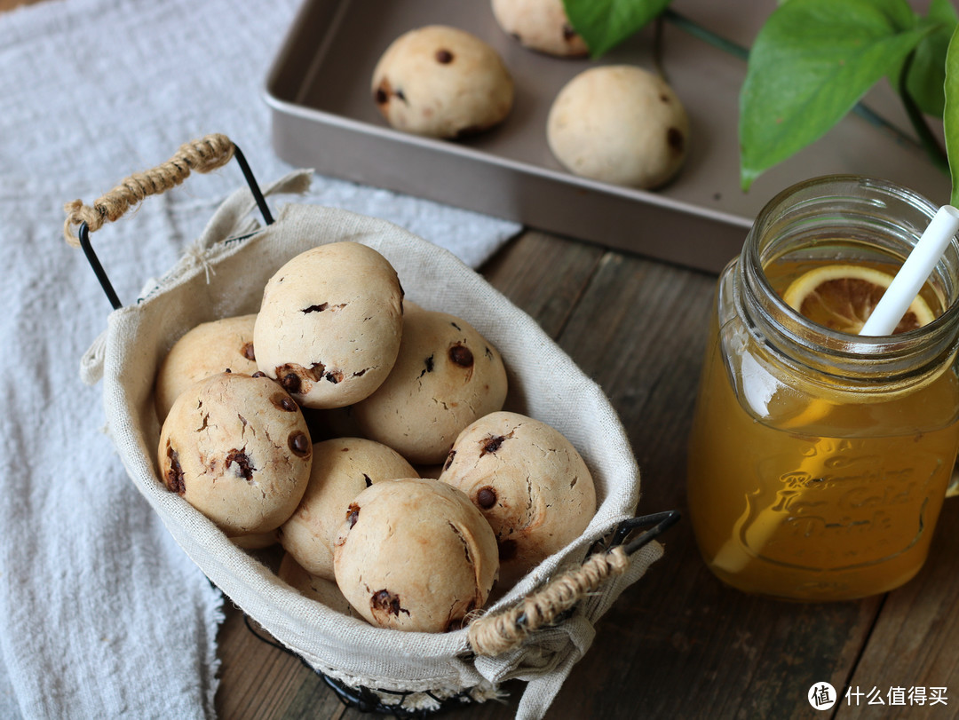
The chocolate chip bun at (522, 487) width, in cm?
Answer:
5
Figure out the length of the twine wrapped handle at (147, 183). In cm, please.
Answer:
6
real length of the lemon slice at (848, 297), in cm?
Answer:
5
